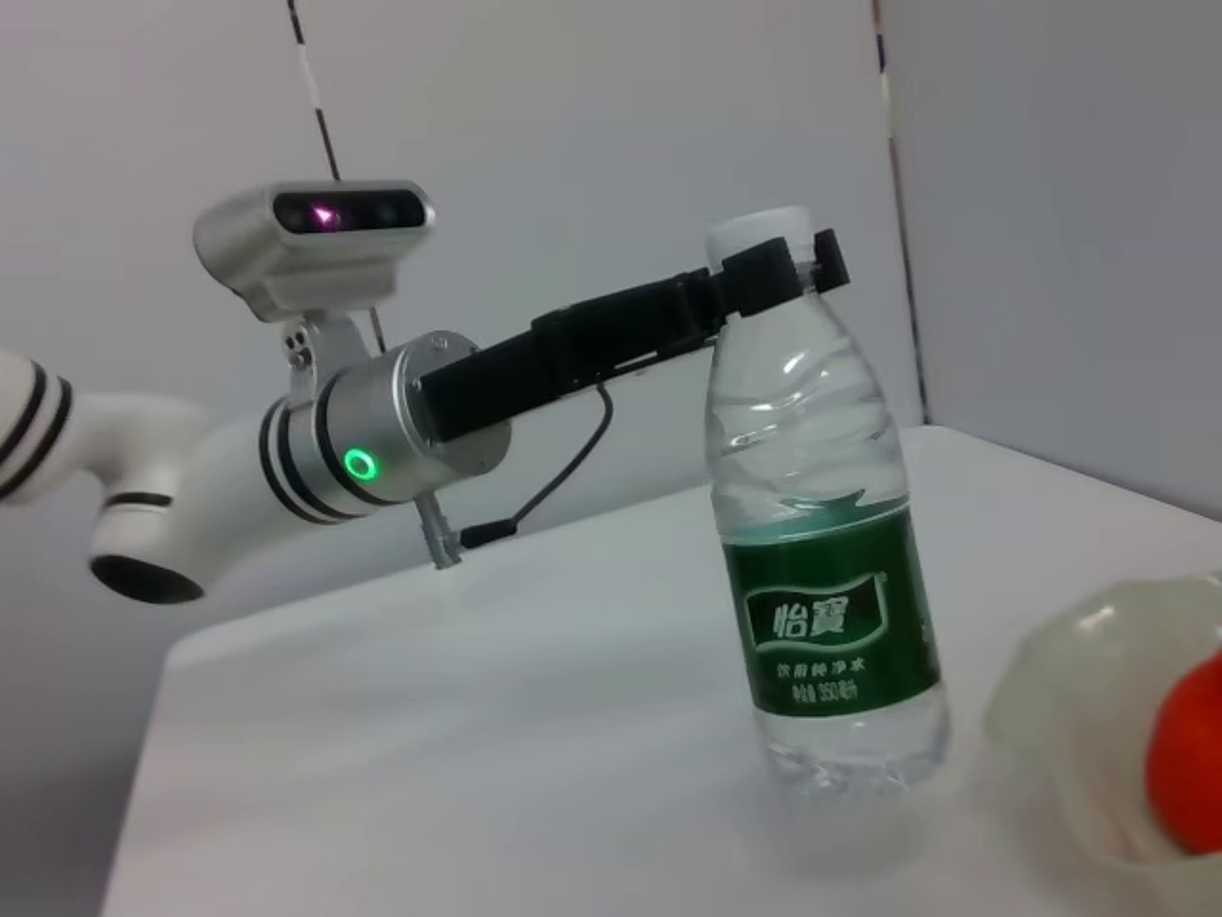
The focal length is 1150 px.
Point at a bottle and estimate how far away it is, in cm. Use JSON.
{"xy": [799, 428], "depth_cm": 36.1}
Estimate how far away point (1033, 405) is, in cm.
81.2
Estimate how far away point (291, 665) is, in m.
0.739
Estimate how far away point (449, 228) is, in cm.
83.2
